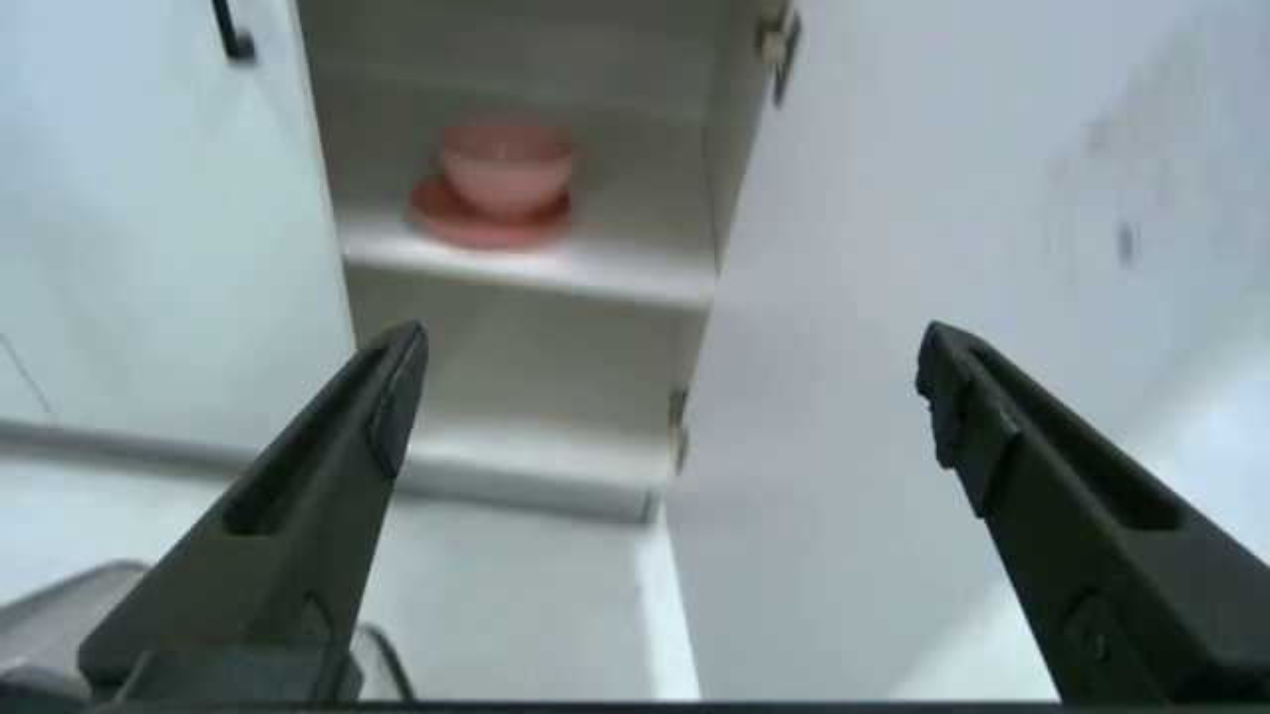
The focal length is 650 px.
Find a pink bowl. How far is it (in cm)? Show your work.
Position in the image: (512, 185)
Edge pixels: (445, 169), (572, 169)
Size in pixels = 572 - 445 = 127 px
True size ≈ 12.4 cm
Distance = focal length · true size / size in pixels = 650 · 12.4 / 127 = 63.5 cm
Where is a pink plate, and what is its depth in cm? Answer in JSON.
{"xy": [443, 211], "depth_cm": 65.0}
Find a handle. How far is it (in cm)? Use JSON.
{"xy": [241, 46], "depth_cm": 47.5}
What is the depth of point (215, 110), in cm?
52.0
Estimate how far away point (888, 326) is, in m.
0.335
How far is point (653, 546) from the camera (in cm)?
85.6
